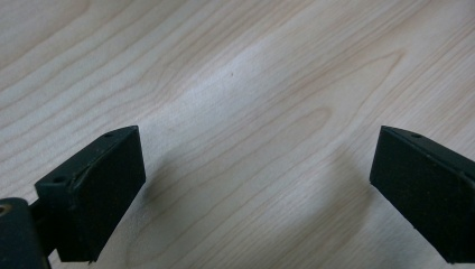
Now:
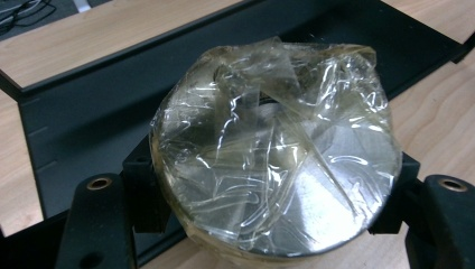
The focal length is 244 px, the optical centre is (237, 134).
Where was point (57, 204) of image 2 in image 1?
out of view
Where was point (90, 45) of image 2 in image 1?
out of view
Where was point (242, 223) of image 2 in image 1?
out of view
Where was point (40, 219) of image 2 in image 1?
out of view
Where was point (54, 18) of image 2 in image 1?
out of view
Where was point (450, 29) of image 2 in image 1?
out of view
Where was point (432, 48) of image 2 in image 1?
out of view
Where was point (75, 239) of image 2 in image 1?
on the gripper
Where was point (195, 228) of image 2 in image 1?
out of view
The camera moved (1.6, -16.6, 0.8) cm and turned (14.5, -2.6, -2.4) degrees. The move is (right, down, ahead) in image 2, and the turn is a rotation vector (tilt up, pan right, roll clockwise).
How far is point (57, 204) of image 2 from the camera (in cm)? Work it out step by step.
Match in image 1: out of view, so can't triangulate
Depth by eye ~ 17.3 cm
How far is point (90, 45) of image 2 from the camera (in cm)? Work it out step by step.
Match in image 1: out of view, so can't triangulate
Depth by eye ~ 28.4 cm
